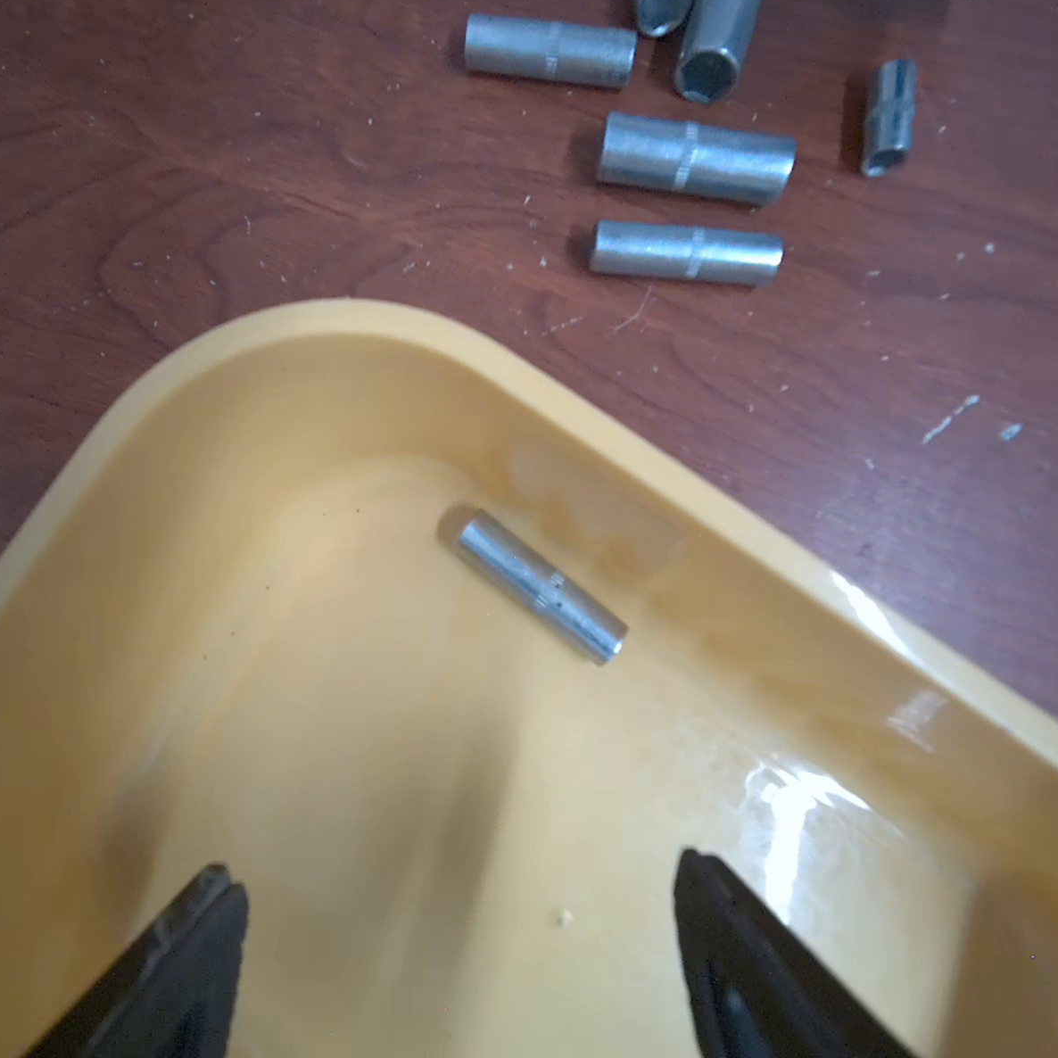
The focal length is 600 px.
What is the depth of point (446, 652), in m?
0.16
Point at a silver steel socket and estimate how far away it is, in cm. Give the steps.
Position in the image: (690, 252)
Edges: (594, 246), (780, 260)
Size in the image = √((780 - 594)² + (260 - 246)²) = 187 px
Physical size ≈ 4.8 cm
Depth = focal length × physical size / size in the image = 600 × 4.8 / 187 = 15.4 cm
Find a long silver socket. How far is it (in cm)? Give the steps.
Position in the image: (489, 547)
Edges: (465, 527), (619, 651)
Size in the image = √((619 - 465)² + (651 - 527)²) = 198 px
Physical size ≈ 4.8 cm
Depth = focal length × physical size / size in the image = 600 × 4.8 / 198 = 14.5 cm
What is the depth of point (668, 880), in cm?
14.7
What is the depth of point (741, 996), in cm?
7.5
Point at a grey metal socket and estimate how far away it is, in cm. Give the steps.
Position in the image: (673, 156)
Edges: (602, 145), (789, 173)
Size in the image = √((789 - 602)² + (173 - 145)²) = 189 px
Physical size ≈ 4.8 cm
Depth = focal length × physical size / size in the image = 600 × 4.8 / 189 = 15.2 cm
